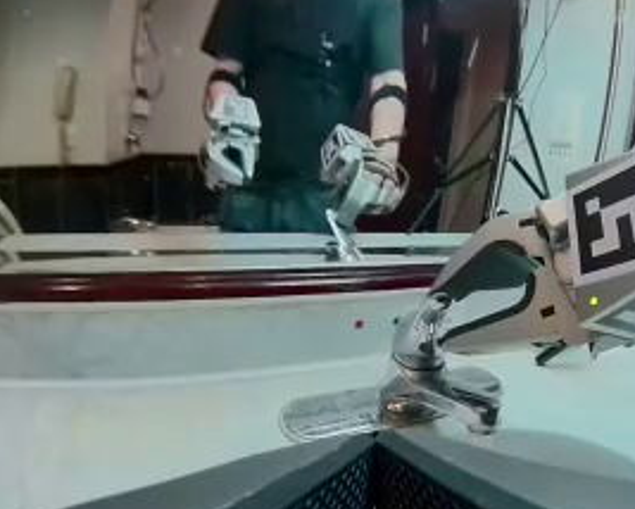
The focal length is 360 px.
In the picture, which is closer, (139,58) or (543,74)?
(543,74)

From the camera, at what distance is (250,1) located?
2.573 feet

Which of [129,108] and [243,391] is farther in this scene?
[129,108]

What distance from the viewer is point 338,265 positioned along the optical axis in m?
0.41

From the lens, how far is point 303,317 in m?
0.41

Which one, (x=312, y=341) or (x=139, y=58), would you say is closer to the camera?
(x=312, y=341)

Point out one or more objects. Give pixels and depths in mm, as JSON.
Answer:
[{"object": "faucet", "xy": [412, 405], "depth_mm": 349}]

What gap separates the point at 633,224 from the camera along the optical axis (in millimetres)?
134

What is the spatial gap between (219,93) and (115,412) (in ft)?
2.31

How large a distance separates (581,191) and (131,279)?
15.29 inches

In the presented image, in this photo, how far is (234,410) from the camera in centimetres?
35.7

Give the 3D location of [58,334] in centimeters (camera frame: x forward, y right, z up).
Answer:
(34.2, -27.6, -8.3)

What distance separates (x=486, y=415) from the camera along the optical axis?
0.796 ft

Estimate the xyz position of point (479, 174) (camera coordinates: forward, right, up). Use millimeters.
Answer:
(826, 401, 202)

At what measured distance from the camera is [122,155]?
69.42 inches

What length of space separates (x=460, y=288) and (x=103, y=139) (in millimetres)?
1713

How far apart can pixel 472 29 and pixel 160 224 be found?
6.533 feet

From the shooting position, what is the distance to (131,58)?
5.645 feet
